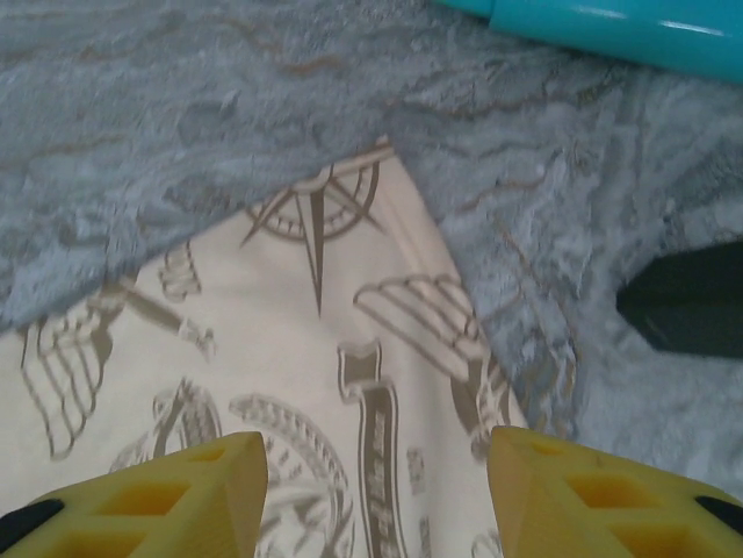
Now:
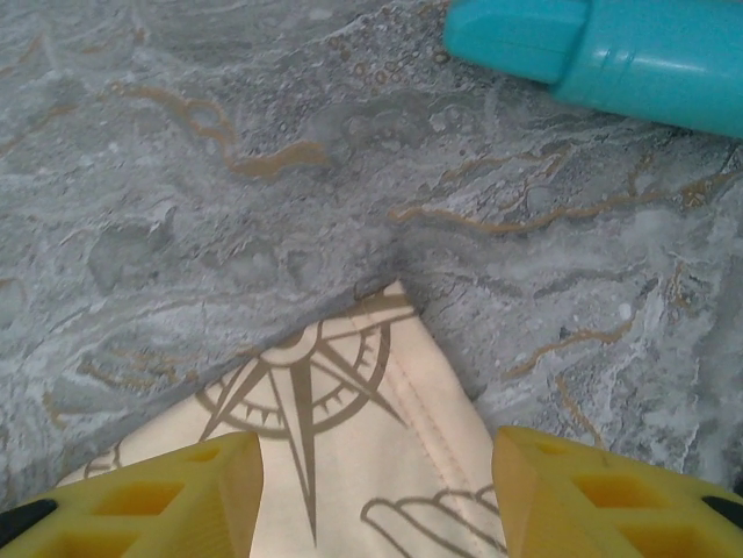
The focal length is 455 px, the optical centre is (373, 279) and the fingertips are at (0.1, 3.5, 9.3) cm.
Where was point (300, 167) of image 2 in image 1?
[324, 70]
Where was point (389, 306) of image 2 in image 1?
[378, 149]
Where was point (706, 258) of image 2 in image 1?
[594, 138]
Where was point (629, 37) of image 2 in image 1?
out of view
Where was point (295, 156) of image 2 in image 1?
[321, 63]
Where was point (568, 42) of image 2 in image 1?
out of view
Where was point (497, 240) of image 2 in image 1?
[453, 120]
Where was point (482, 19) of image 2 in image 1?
out of view
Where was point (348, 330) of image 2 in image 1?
[351, 167]
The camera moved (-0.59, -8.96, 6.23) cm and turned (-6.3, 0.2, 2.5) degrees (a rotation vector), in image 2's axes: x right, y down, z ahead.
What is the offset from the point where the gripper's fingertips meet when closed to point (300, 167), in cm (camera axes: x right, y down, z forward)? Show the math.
Match in image 1: (324, 70)
Lens distortion: small
Without the rotation = (324, 70) rotated by (6.3, -0.2, -2.5) degrees = (309, 8)
Disparity in y = 8 − 167 = -159 px
Pixels from centre = 8 − 279 = -271 px
Depth = (focal length × move down − pixels from centre × move ahead) ÷ disparity = (455 × (-8.96) − (-271) × 6.23) ÷ (-159) = (-4076.8 − (-1688.33)) ÷ (-159) = -2388.47 ÷ (-159) = 15.0 cm
Right of the camera = (x − centre x) × depth ÷ focal length = (300 − 373) × 15.0 ÷ 455 = -2.4 cm
Down from the camera = (y − centre y) × depth ÷ focal length = (167 − 279) × 15.0 ÷ 455 = -3.7 cm
From the fingertips = (right, down, depth) − fingertips = (-2.4, -3.7, 15.0) − (0.1, 3.5, 9.3) = (-2.5, -7.2, 5.7) cm
Would closing now pinch that exact spot? no
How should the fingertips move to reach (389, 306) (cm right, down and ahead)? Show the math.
Match in image 1: (378, 149)
Lens distortion: small
Without the rotation = (378, 149) rotated by (6.3, -0.2, -2.5) degrees = (370, 93)
Disparity in y = 93 − 306 = -213 px
Pixels from centre = 93 − 279 = -186 px
Depth = (focal length × move down − pixels from centre × move ahead) ÷ disparity = (455 × (-8.96) − (-186) × 6.23) ÷ (-213) = (-4076.8 − (-1158.78)) ÷ (-213) = -2918.02 ÷ (-213) = 13.7 cm
Right of the camera = (x − centre x) × depth ÷ focal length = (389 − 373) × 13.7 ÷ 455 = 0.5 cm
Down from the camera = (y − centre y) × depth ÷ focal length = (306 − 279) × 13.7 ÷ 455 = 0.8 cm
From the fingertips = (right, down, depth) − fingertips = (0.5, 0.8, 13.7) − (0.1, 3.5, 9.3) = (0.4, -2.7, 4.4) cm
Would closing now pinch that exact spot? no
